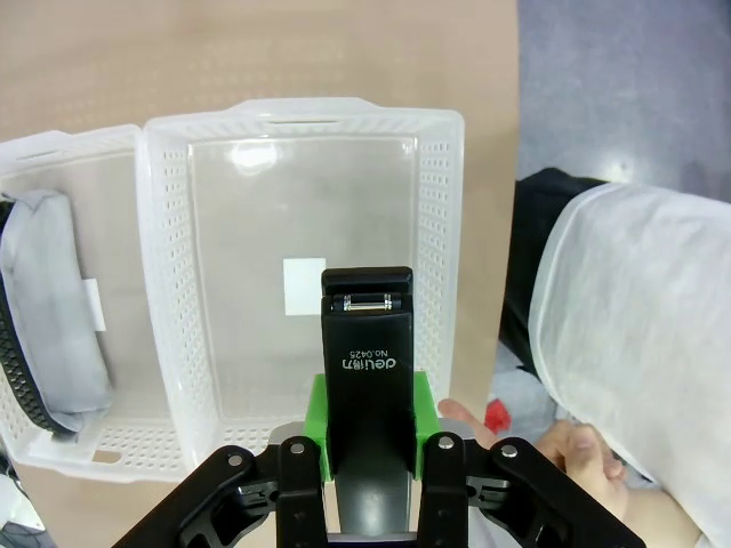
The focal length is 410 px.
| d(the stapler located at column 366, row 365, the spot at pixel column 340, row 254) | 22.3 centimeters |
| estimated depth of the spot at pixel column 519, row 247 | 54.2 centimeters |
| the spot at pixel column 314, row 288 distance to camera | 34.9 centimeters |
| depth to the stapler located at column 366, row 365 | 12.7 centimeters |
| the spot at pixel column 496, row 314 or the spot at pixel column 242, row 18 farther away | the spot at pixel column 496, row 314 |
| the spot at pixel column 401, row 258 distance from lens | 35.3 centimeters |
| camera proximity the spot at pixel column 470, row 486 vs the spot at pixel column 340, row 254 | the spot at pixel column 470, row 486 |
